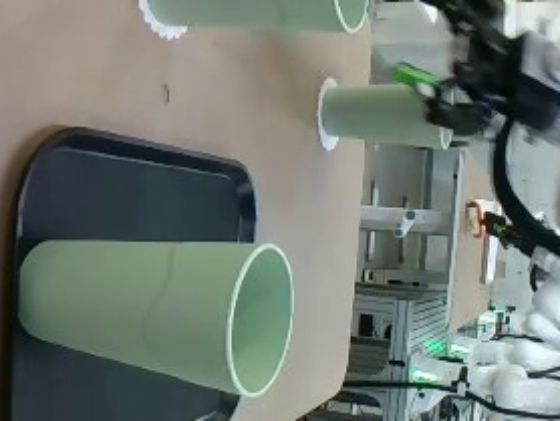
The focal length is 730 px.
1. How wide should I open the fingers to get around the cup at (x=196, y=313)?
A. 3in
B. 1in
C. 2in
A
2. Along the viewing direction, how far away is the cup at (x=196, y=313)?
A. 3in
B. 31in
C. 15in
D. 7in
C
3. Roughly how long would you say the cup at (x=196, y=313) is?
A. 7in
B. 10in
A
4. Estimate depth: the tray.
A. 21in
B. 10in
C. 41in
A
